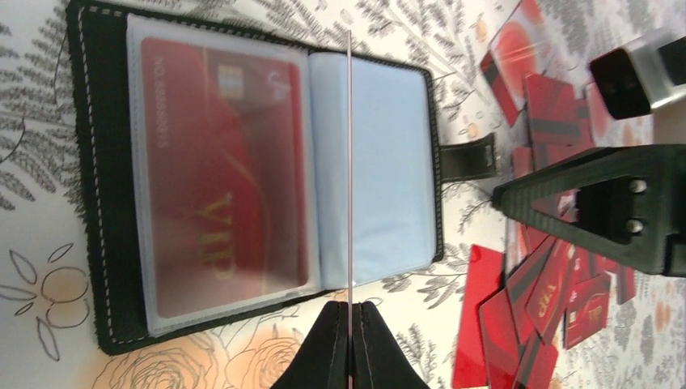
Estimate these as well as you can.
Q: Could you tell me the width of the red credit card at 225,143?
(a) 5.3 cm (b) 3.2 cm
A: a
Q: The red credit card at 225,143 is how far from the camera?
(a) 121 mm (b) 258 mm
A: a
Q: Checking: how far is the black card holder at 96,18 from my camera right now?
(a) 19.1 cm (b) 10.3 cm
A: b
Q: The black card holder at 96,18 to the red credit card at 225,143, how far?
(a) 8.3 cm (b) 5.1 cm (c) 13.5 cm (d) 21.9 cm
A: b
